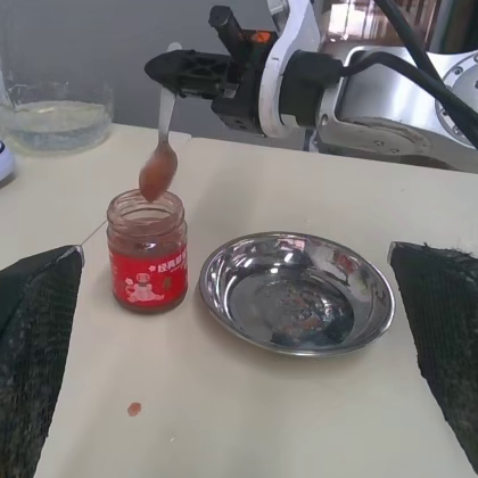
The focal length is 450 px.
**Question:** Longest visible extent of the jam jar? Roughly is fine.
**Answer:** 83mm

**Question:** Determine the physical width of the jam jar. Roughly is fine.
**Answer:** 54mm

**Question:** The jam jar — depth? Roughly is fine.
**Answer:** 307mm

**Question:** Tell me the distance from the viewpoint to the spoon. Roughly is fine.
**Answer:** 312mm

